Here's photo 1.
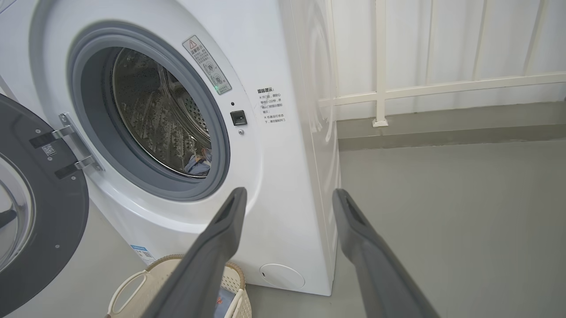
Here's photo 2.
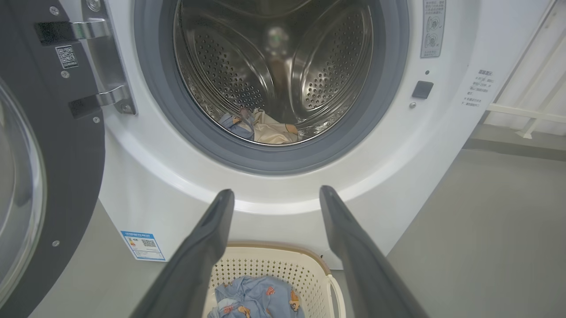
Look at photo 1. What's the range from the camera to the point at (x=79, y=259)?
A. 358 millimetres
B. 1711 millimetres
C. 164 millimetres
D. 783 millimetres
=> D. 783 millimetres
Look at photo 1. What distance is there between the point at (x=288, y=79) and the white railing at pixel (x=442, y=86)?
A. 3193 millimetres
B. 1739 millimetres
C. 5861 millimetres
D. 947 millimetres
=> D. 947 millimetres
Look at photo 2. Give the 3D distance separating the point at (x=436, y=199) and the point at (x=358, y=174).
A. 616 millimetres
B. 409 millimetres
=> A. 616 millimetres
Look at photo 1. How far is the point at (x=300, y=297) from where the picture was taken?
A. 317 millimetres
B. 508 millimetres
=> B. 508 millimetres
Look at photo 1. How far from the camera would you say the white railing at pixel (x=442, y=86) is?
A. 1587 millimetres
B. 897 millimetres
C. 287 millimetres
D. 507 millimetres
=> B. 897 millimetres
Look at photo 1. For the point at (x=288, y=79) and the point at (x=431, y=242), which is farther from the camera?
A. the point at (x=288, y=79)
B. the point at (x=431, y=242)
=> B. the point at (x=431, y=242)
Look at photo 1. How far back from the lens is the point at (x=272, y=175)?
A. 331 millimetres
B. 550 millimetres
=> A. 331 millimetres
